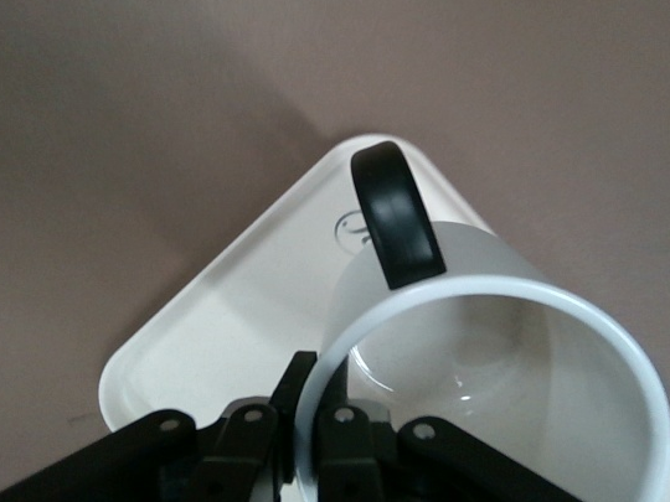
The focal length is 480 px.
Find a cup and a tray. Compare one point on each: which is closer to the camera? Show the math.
Cup: pixel (454, 332), depth ≈ 19.8 cm
Tray: pixel (220, 345), depth ≈ 26.1 cm
Compare the depths: 19.8 < 26.1
Closer: cup
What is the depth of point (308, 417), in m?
0.123
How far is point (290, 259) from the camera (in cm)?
25.6
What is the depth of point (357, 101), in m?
0.252
